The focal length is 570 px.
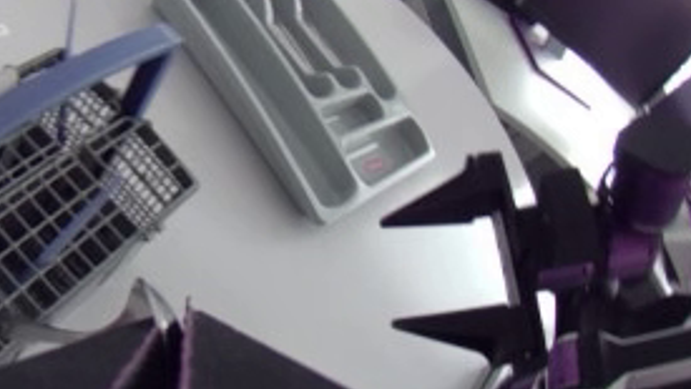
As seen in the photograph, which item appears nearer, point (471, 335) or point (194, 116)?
point (471, 335)

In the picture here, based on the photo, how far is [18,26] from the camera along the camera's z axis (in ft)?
1.61

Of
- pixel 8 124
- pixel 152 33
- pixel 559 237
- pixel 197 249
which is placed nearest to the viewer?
pixel 8 124

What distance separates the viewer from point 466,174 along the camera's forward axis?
0.41 meters

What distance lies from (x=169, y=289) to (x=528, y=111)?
101.2 centimetres

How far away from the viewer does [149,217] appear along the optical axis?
34.6cm

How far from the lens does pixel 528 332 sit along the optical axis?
1.149 feet

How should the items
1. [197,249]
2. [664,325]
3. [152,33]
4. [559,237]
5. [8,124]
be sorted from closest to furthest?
1. [8,124]
2. [152,33]
3. [559,237]
4. [197,249]
5. [664,325]

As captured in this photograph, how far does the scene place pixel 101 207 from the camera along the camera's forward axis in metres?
0.33

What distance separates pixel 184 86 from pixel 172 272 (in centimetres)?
22.7

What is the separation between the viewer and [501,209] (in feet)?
1.30

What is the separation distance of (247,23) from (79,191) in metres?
0.39

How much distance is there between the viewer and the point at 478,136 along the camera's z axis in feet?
3.27

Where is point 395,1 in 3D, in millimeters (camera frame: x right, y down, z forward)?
(113, -381, 1095)

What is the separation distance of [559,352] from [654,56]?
1299 mm

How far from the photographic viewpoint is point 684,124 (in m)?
0.34

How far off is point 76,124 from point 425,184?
54.9 cm

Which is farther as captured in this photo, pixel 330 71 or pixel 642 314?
pixel 642 314

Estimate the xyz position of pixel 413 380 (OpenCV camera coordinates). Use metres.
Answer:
(0.081, 0.200, 0.598)

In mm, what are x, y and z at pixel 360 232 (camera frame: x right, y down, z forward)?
(18, 43, 661)

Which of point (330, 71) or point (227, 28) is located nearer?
point (227, 28)

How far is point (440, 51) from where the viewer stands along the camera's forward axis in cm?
109.6

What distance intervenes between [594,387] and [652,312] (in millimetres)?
722
